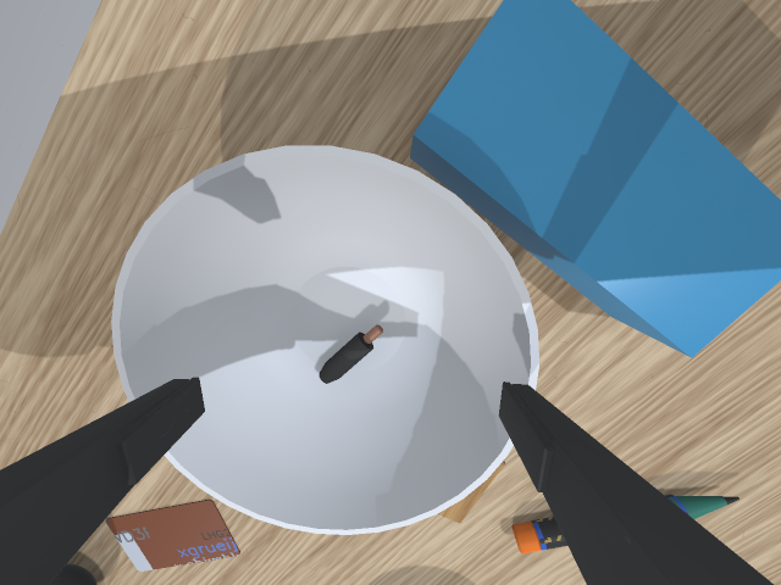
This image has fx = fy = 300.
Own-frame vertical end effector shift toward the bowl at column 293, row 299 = up
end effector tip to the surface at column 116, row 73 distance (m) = 0.184
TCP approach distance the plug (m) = 0.050
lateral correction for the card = left
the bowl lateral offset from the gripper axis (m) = 0.039 left
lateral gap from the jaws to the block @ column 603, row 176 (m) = 0.086 right
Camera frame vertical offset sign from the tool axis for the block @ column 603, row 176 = up
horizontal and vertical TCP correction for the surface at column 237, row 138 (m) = 0.061 left, 0.097 up
